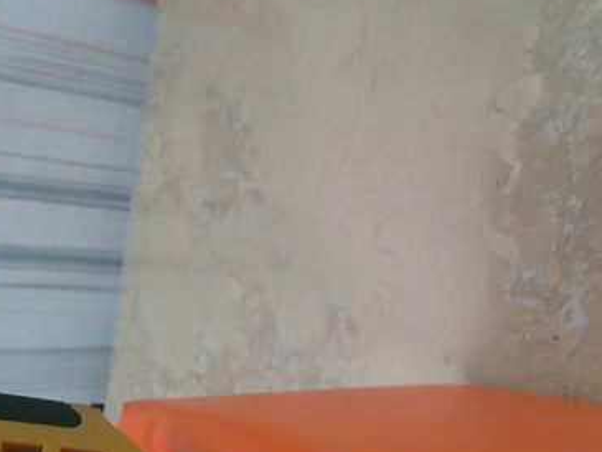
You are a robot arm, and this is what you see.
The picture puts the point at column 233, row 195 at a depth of 19.2 in.
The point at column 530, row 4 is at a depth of 10.5 in.
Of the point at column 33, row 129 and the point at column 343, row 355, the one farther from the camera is the point at column 33, row 129.
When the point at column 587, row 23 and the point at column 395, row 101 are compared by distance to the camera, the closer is the point at column 587, row 23.
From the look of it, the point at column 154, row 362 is 23.9 in from the camera.
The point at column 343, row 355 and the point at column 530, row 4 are 7.8 in apart.
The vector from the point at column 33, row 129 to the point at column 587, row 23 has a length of 22.7 in.
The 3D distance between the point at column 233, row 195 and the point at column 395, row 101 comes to 7.3 in.
